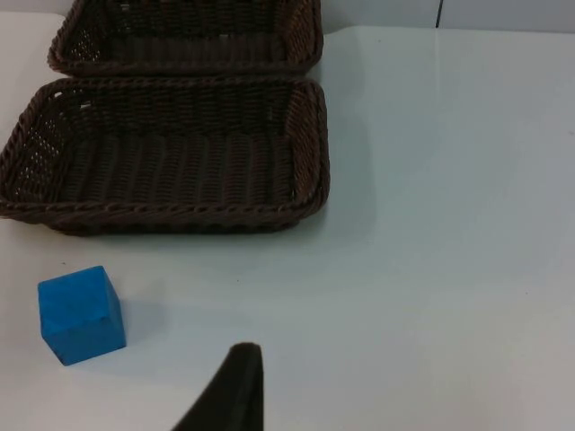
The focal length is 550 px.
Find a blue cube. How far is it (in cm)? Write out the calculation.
Pixel: (81, 312)
Edge pixels: (68, 275), (92, 357)
Size in pixels = sqrt((92 - 68)^2 + (357 - 275)^2) = 85 px
Actual size ≈ 6.8 cm
Distance = focal length * actual size / size in pixels = 550 * 6.8 / 85 = 44.0 cm
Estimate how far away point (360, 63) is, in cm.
68.6
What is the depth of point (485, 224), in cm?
50.8
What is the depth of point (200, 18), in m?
0.706
